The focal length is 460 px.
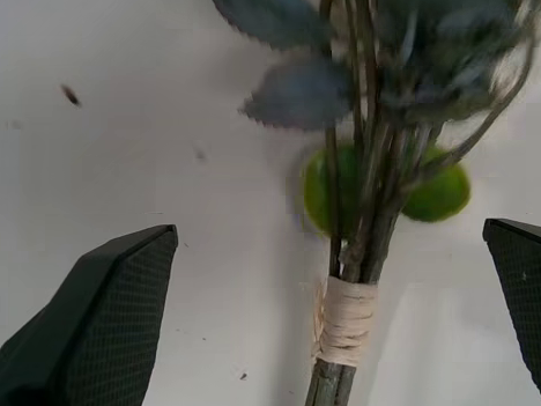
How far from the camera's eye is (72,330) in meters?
0.064

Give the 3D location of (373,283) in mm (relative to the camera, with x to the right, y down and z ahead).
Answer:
(33, 26, 146)

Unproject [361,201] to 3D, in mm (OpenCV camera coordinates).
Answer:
(28, 0, 138)

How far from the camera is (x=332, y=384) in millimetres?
136

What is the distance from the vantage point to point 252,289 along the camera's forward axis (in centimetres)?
16.6

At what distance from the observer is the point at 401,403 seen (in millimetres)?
162

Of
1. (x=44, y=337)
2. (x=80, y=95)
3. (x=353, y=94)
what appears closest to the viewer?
(x=44, y=337)

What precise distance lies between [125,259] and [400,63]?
8.2cm

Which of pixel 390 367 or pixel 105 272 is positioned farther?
pixel 390 367

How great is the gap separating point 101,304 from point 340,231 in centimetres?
9.3

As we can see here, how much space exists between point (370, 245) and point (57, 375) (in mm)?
103

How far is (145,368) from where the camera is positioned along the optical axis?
85 millimetres

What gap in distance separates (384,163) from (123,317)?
84 mm

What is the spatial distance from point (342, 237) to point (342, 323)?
0.094 feet

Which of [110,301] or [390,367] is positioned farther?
[390,367]

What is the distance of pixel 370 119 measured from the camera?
0.121 metres

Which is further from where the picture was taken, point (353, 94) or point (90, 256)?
point (353, 94)

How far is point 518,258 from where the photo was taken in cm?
8.8

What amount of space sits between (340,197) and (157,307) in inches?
2.98

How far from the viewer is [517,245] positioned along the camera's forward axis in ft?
0.289

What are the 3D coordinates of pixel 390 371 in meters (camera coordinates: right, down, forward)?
(0.043, 0.061, 0.163)

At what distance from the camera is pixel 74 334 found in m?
0.063

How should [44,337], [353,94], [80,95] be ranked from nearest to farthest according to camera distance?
1. [44,337]
2. [353,94]
3. [80,95]
